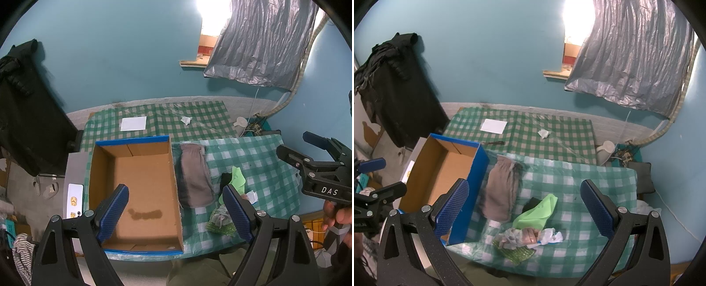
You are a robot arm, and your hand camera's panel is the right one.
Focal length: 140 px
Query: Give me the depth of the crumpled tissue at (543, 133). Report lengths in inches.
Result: 36.9 in
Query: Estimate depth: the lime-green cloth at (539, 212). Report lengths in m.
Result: 0.325 m
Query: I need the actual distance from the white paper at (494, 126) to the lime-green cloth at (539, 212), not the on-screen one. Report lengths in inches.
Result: 31.6 in
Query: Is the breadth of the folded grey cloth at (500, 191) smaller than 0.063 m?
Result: no
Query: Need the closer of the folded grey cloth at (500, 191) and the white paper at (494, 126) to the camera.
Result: the folded grey cloth
